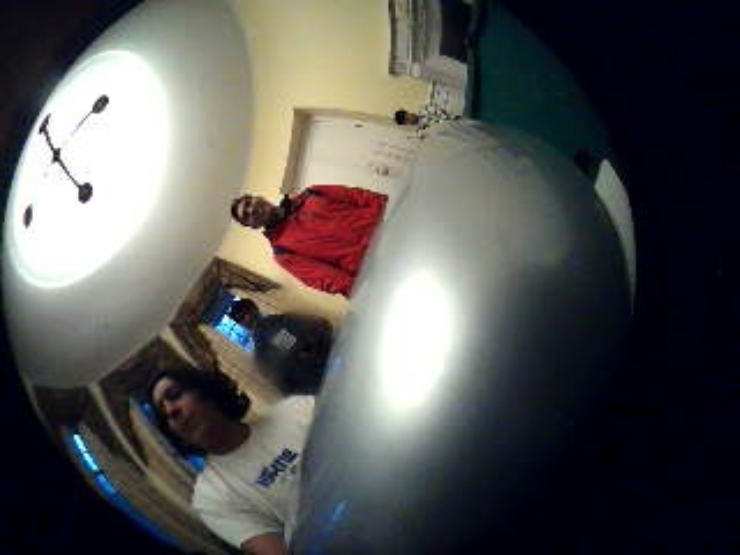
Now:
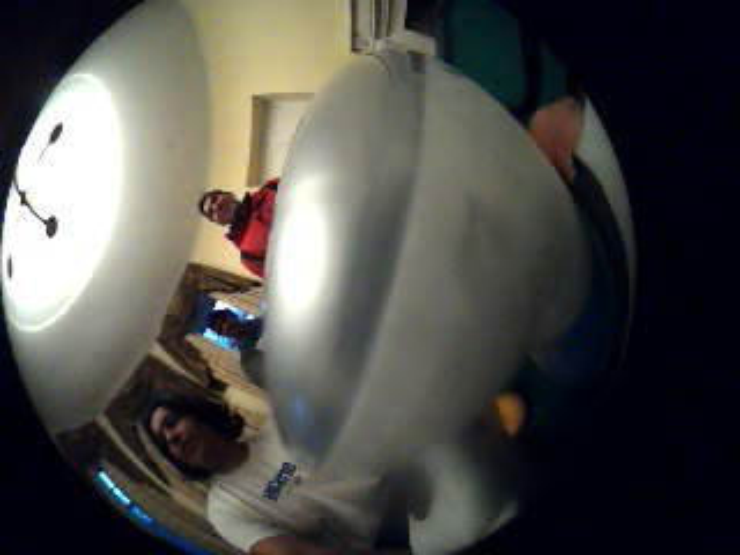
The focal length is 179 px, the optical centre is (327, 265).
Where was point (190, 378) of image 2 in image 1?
[196, 366]
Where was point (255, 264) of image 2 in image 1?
[284, 258]
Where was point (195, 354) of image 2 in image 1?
[205, 345]
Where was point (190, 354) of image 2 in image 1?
[200, 344]
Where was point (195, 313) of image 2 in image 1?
[212, 305]
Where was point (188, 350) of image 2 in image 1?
[199, 340]
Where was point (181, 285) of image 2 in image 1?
[203, 276]
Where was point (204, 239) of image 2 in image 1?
[234, 237]
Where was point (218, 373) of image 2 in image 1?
[224, 367]
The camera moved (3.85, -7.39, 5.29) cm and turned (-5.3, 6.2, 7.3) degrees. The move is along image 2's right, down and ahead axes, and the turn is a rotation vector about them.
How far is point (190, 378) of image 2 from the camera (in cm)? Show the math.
In image 1: (196, 366)
Lens distortion: too large to triangulate
Depth by eye ≈ 185.6 cm
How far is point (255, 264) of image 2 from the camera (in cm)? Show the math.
In image 1: (284, 258)
Lens distortion: small
Corrected for the turn = (284, 258) rotated by (5.3, -6.2, -7.3) degrees = (261, 248)
Shift in y = 248 - 264 = -16 px
Pixels from centre = 248 - 265 = -17 px
Depth = (focal length * move down - pixels from centre * move ahead) / shift = (179 * (-7.39) - (-17) * 5.29) / (-16) = (-1322.81 - (-89.93)) / (-16) = -1232.88 / (-16) = 77.1 cm
